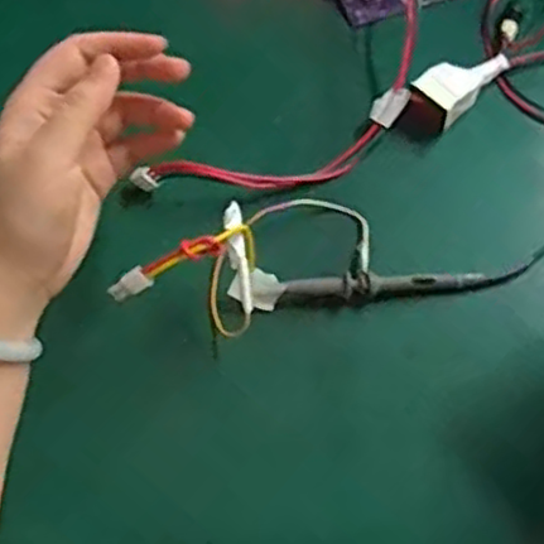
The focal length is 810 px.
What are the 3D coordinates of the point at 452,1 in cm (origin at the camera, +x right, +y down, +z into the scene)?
(12.7, -19.0, 56.1)

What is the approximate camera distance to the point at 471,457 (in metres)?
0.444

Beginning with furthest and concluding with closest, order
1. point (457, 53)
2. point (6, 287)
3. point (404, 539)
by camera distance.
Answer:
point (457, 53) → point (404, 539) → point (6, 287)

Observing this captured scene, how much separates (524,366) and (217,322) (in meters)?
0.177

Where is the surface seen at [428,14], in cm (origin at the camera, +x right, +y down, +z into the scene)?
(10.9, -17.9, 55.7)

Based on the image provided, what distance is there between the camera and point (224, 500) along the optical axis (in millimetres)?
445

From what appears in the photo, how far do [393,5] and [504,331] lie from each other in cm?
25.4

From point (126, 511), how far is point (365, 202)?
8.97 inches

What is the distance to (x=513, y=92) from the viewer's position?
20.59 inches

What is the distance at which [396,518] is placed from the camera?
0.441 m

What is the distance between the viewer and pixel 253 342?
0.467m

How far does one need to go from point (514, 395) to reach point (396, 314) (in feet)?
0.267

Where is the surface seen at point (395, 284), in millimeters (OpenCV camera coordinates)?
(72, 7, 464)

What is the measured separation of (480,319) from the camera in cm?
45.7

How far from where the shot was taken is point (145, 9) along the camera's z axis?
23.54 inches

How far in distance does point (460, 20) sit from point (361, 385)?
0.275 m

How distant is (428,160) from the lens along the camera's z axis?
514 mm

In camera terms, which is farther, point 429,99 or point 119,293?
point 429,99

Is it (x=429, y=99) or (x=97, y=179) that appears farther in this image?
(x=429, y=99)

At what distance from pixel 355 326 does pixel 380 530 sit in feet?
0.381

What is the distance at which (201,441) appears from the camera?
0.452 m

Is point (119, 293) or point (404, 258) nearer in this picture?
point (119, 293)

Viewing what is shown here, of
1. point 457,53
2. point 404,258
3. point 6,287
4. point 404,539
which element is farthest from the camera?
point 457,53
